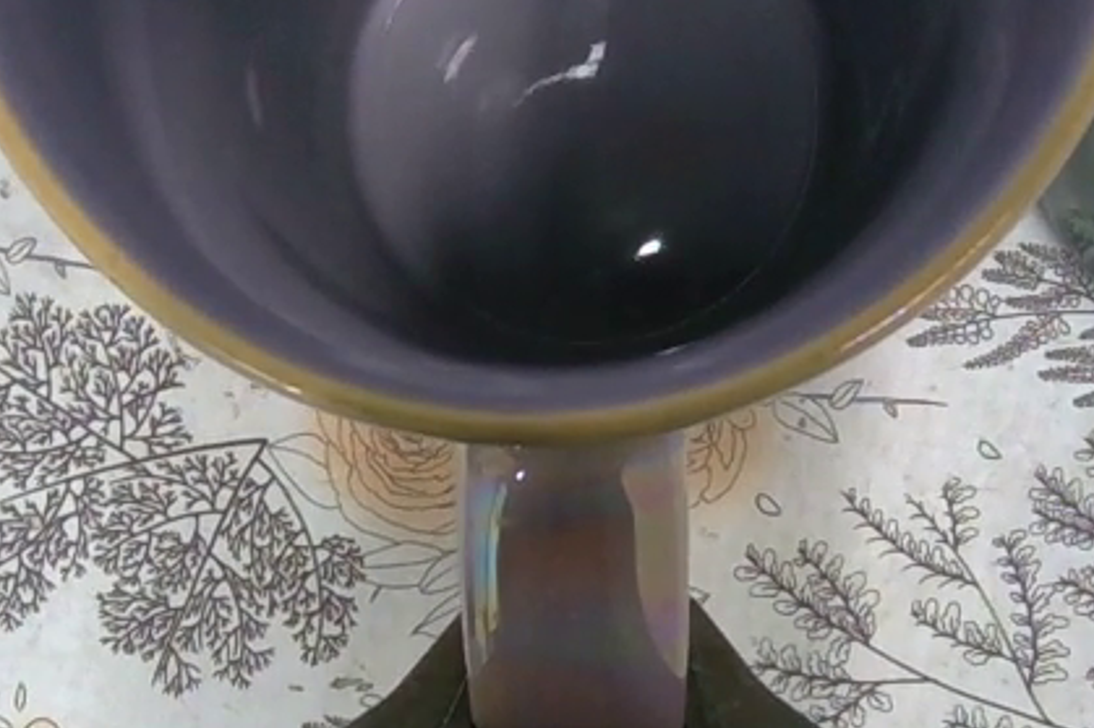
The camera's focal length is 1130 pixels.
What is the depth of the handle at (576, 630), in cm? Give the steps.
True size ≈ 2.0 cm
Endpoints: (466, 630), (687, 630)
Size in pixels = 687 - 466 = 221 px
Depth = focal length · true size / size in pixels = 1130 · 2.0 / 221 = 10.2 cm
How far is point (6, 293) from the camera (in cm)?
19.7
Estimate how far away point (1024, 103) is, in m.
0.077
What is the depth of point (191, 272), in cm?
8.2
